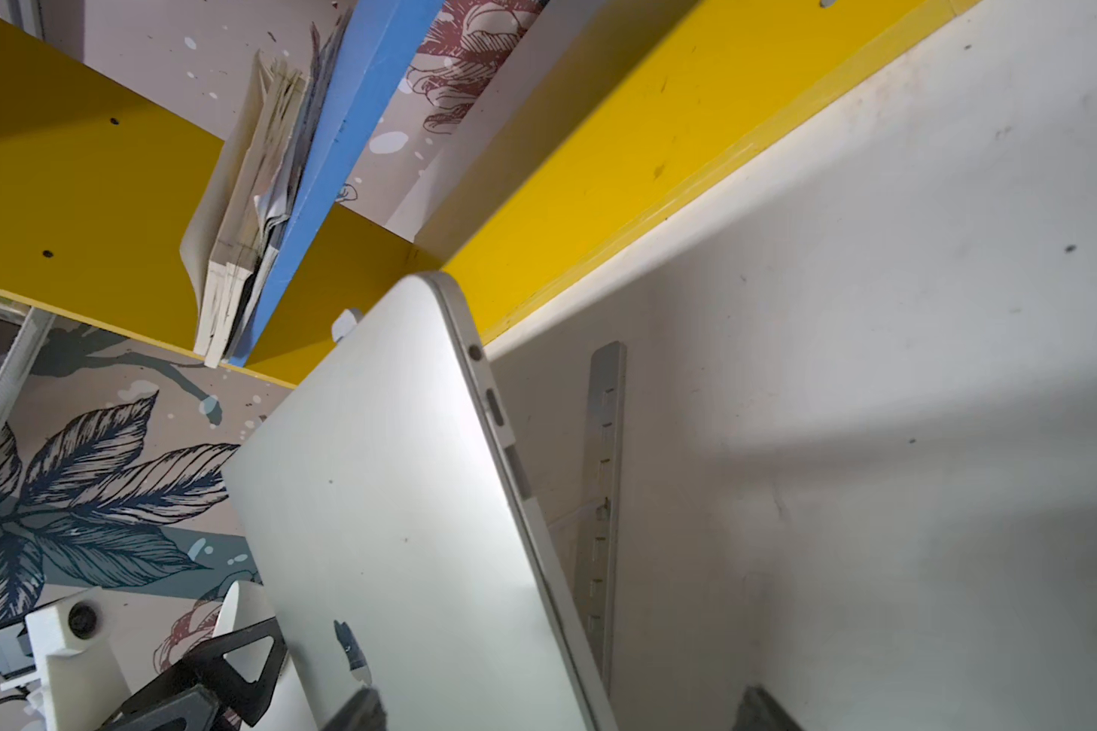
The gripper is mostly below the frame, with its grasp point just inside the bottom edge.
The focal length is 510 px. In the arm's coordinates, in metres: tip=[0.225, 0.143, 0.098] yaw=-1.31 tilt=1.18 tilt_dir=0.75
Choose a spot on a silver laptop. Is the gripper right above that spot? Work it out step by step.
Silver laptop: pixel (403, 554)
Spot straight below the gripper: (806, 718)
Gap right in the picture ≈ -0.073 m
Gap up in the picture ≈ 0.041 m
Picture right, in the arm's axes = (cos(yaw), sin(yaw)) = (cos(-1.31), sin(-1.31)) = (0.258, -0.966)
Picture up, in the arm's axes = (-sin(yaw), cos(yaw)) = (0.966, 0.258)
Move = gap right × picture right + gap up × picture up = -0.073 × (0.258, -0.966) + 0.041 × (0.966, 0.258) = (0.021, 0.081) m
Goal = tip + move = (0.225, 0.143) + (0.021, 0.081) = (0.246, 0.224) m
Distance to move = √(0.021² + 0.081²) = 0.084 m
Lined up (within 0.02 m)? 0.084 ≥ 0.02, so no
